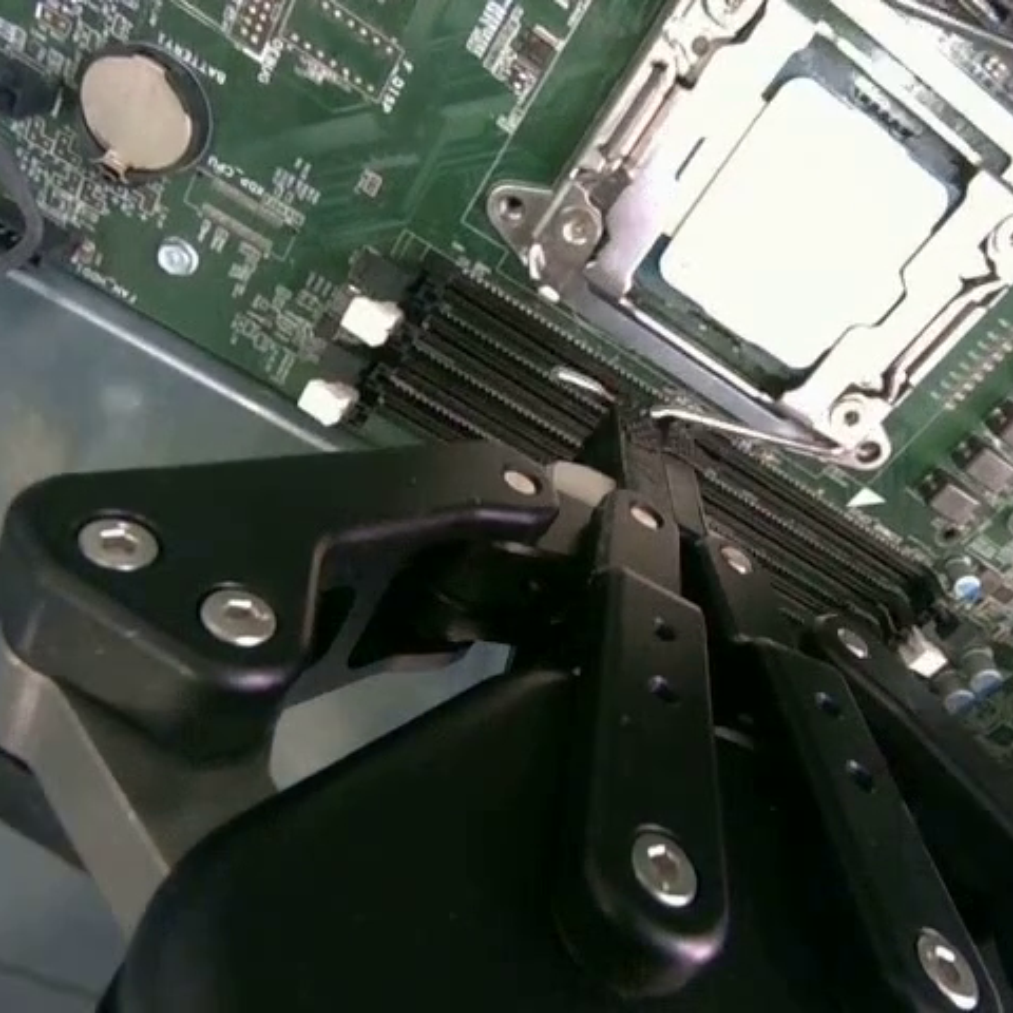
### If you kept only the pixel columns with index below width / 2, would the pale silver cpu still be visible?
No

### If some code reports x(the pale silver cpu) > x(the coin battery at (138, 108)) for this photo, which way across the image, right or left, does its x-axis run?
Right

